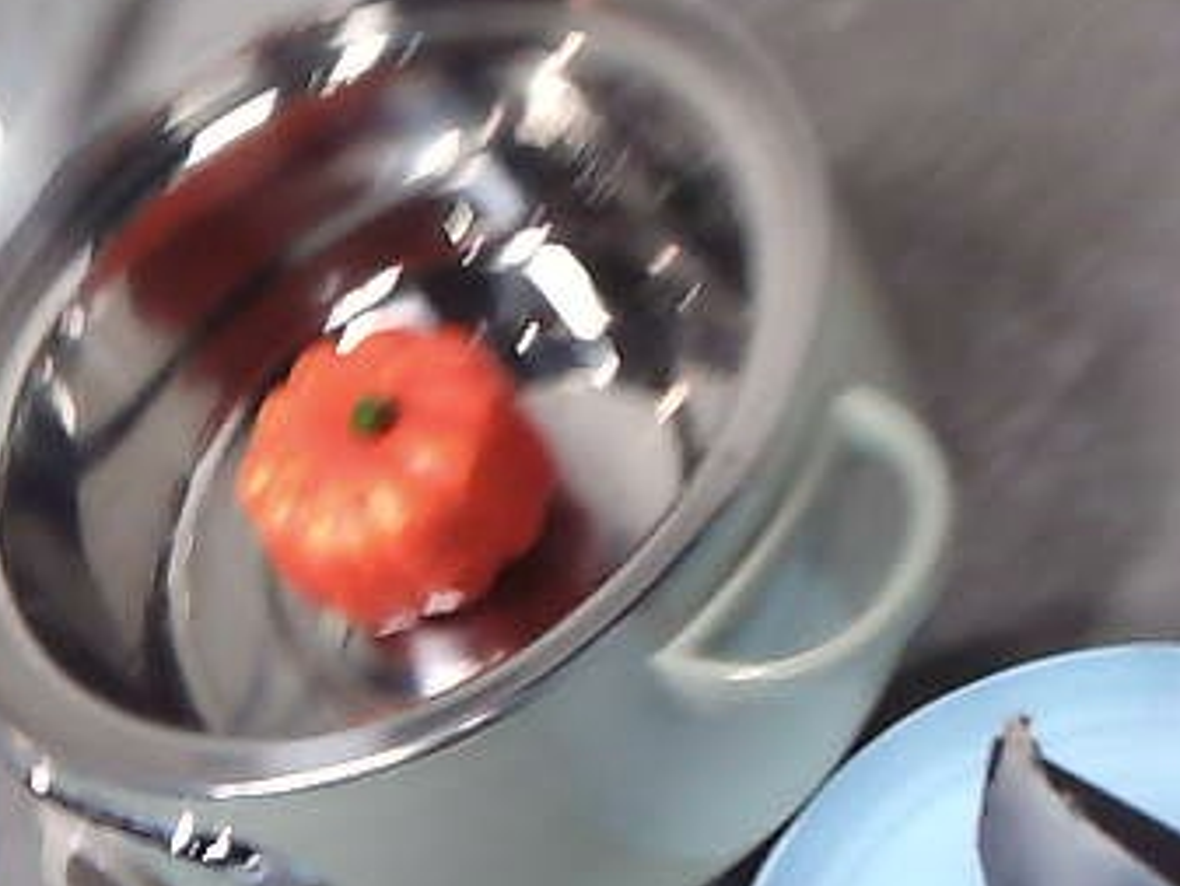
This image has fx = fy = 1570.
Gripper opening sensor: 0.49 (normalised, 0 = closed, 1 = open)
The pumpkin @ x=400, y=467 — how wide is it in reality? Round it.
About 0.07m
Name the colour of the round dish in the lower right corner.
Light blue
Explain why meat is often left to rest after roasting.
Resting helps the meat hold on to its juices when it is cut.
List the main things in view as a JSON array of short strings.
["metal pot with side handle", "pumpkin-like object with green stem", "plate", "dark pointed object", "grey surface"]
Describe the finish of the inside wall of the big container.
Shiny and mirror-like
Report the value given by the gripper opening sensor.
0.49
